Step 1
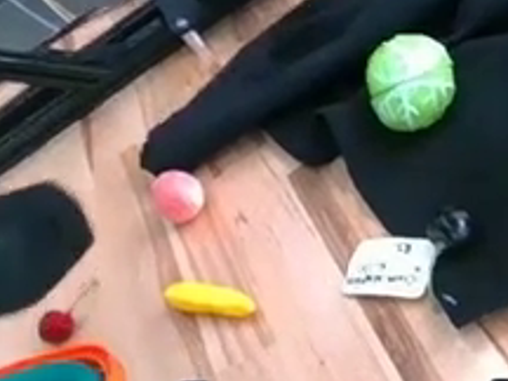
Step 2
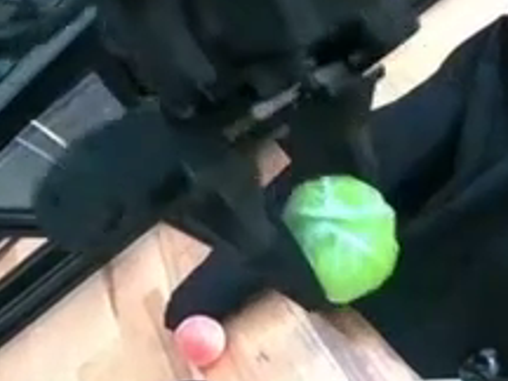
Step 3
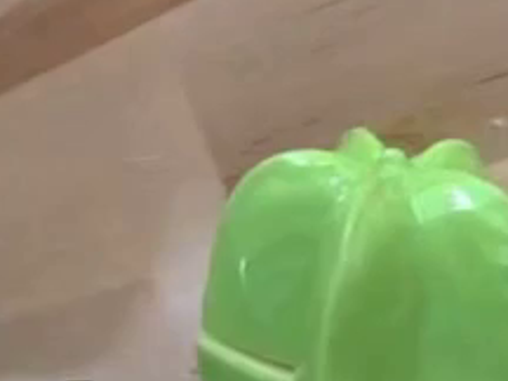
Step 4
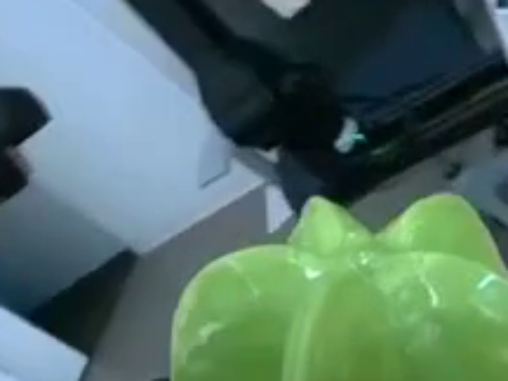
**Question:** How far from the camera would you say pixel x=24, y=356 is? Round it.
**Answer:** around 3.35 meters

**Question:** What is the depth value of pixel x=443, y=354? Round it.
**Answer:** around 0.08 meters

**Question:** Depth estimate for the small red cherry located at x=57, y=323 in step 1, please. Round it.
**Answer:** around 0.49 meters

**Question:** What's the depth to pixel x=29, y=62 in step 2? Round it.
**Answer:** around 1.08 meters

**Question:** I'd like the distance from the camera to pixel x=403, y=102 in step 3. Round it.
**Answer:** around 0.13 meters

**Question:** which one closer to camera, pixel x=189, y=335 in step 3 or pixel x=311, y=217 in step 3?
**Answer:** pixel x=311, y=217 in step 3

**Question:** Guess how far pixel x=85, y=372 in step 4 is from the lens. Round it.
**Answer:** around 3.62 meters

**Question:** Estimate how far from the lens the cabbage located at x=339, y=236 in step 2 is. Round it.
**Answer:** around 0.30 meters

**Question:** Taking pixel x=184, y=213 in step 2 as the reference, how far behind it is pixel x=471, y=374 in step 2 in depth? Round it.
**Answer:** around 0.08 meters

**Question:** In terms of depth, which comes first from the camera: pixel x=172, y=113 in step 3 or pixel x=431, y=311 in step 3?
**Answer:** pixel x=431, y=311 in step 3

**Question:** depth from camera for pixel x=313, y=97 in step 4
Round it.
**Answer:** around 0.71 meters

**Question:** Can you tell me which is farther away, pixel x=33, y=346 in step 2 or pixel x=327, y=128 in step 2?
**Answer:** pixel x=33, y=346 in step 2

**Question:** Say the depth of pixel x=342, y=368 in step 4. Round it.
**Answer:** around 0.08 meters

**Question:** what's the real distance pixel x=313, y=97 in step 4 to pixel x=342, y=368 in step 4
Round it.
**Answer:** around 0.64 meters

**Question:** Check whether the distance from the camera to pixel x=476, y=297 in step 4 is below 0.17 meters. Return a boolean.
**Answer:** true

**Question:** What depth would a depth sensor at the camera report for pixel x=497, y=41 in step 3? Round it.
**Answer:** around 0.12 meters

